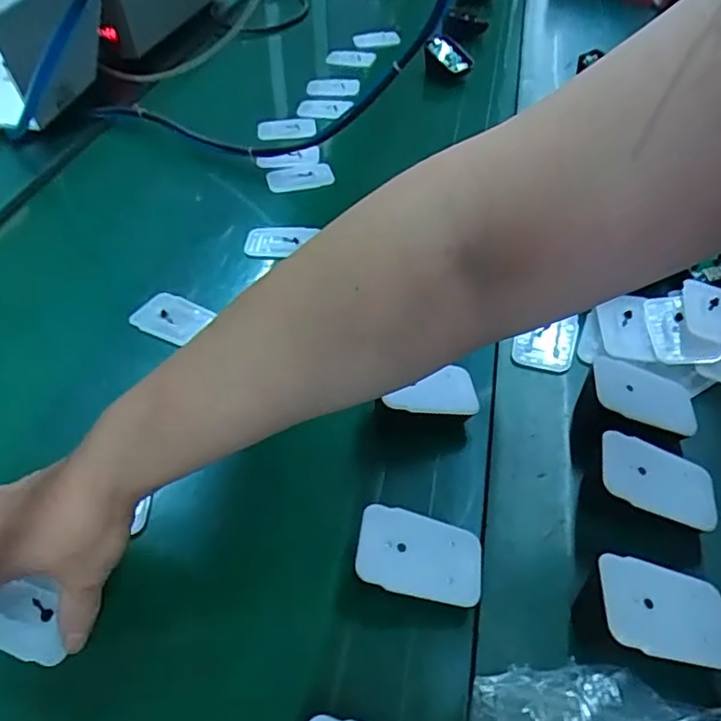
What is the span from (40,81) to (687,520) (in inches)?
29.55

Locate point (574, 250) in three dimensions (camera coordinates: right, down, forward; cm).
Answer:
(8.0, -4.1, 22.0)

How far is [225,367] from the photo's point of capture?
0.244m

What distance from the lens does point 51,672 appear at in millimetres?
318

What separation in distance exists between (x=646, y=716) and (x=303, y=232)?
18.18 inches

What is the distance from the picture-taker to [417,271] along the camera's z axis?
8.77 inches

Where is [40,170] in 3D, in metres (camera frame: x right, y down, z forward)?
(-0.385, -0.229, 0.705)

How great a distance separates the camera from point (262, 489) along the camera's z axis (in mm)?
384

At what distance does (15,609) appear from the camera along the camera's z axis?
333 mm

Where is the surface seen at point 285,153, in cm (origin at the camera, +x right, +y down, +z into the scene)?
(-8.4, -23.1, 65.4)

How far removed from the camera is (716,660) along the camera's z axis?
27.7 cm

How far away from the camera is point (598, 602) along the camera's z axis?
30.3 cm

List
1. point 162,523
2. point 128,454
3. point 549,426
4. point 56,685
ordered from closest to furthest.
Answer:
point 128,454 → point 56,685 → point 162,523 → point 549,426

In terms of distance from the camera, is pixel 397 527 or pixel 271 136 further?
pixel 271 136

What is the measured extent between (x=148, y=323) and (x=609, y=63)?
0.390 meters

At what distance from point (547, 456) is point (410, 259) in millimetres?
218

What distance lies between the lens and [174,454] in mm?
264

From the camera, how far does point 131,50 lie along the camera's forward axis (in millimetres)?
903

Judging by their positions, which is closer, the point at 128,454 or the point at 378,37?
the point at 128,454

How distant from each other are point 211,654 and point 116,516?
13.1 centimetres

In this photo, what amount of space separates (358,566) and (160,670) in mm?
141

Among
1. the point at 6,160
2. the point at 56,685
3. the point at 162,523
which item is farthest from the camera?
the point at 6,160

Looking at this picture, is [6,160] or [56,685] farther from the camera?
[6,160]
